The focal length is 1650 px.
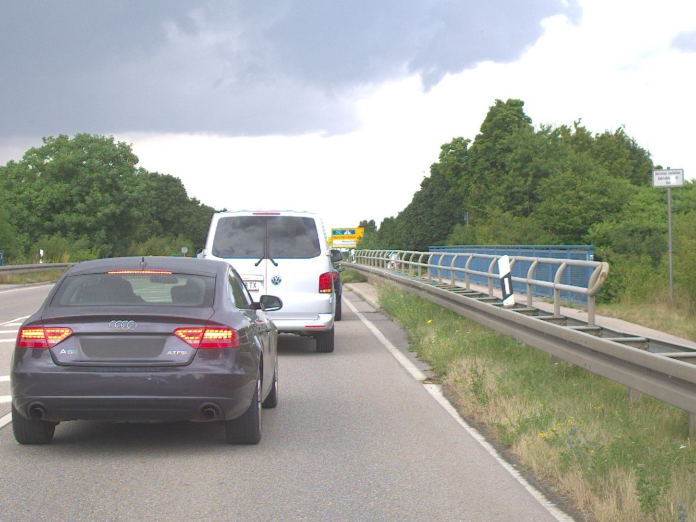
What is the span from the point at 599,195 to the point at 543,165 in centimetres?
420

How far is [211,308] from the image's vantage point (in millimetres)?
11484

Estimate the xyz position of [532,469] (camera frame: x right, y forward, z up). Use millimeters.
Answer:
(1200, 10729, -1349)

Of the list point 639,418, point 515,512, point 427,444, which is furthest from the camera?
point 427,444

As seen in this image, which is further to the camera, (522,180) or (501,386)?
(522,180)

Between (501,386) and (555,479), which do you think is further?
(501,386)

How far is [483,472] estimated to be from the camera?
10785mm

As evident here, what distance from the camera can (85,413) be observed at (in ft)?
36.8

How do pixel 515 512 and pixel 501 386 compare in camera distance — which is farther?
pixel 501 386

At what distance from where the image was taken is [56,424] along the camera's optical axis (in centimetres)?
1199

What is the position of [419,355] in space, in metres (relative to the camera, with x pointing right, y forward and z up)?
(0.94, 21.86, -1.25)

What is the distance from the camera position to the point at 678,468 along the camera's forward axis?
9393 mm

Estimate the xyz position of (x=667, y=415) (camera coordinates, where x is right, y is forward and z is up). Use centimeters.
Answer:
(243, 1256, -116)

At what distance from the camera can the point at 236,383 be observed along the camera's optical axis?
11.3 m

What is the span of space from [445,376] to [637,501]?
383 inches

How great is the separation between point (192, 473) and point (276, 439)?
6.02 feet

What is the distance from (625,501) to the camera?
28.7ft

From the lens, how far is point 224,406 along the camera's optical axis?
37.2 ft

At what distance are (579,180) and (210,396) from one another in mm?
55869

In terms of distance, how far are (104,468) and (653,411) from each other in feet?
14.4

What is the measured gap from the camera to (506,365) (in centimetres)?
1678

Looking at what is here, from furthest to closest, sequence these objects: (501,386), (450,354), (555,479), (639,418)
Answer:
(450,354) → (501,386) → (639,418) → (555,479)

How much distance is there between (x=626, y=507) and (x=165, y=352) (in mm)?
3831
